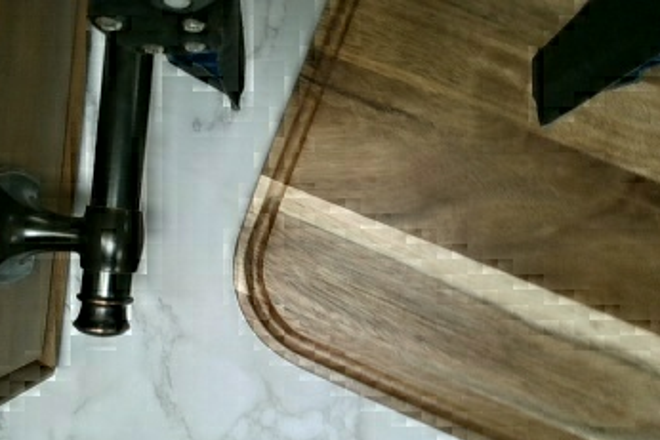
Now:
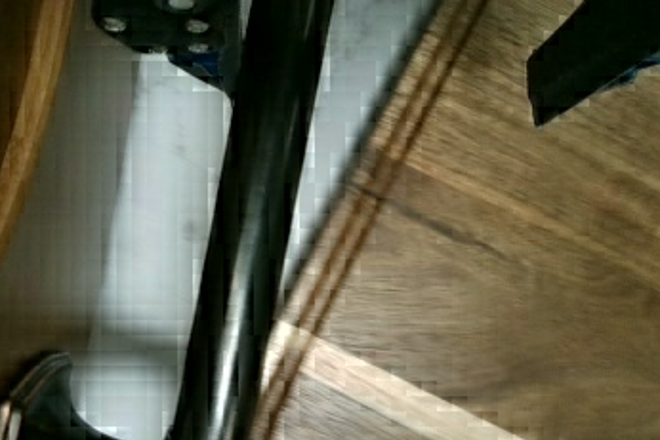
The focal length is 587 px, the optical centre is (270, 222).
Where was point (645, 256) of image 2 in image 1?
[520, 107]
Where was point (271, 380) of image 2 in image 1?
[259, 217]
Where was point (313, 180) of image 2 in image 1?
[279, 81]
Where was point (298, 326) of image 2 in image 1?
[275, 179]
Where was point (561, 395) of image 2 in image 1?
[466, 212]
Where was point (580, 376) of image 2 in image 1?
[479, 197]
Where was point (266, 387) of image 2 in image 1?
[254, 221]
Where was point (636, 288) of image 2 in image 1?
[515, 131]
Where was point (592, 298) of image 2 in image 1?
[482, 141]
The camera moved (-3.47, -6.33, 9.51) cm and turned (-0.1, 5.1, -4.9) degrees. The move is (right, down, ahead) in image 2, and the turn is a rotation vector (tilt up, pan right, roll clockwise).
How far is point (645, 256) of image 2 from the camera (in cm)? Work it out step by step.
Same point in image 1: (520, 107)
Lens distortion: small
Corrected for the turn = (520, 107) rotated by (0.1, -5.1, 4.9) degrees = (469, 129)
Shift in x = 469 − 645 = -176 px
Pixels from centre = 469 − 270 = 199 px
Depth = (focal length × move right − pixels from centre × move ahead) ÷ shift = (587 × (-3.47) − 199 × 9.51) ÷ (-176) = (-2036.89 − 1892.49) ÷ (-176) = -3929.38 ÷ (-176) = 22.3 cm
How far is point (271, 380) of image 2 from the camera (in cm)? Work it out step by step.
Same point in image 1: (259, 217)
Lens distortion: small
Corrected for the turn = (259, 217) rotated by (0.1, -5.1, 4.9) degrees = (207, 213)
Shift in y = 213 − 380 = -167 px
Pixels from centre = 213 − 222 = -9 px
Depth = (focal length × move down − pixels from centre × move ahead) ÷ shift = (587 × (-6.33) − (-9) × 9.51) ÷ (-167) = (-3715.71 − (-85.59)) ÷ (-167) = -3630.12 ÷ (-167) = 21.7 cm
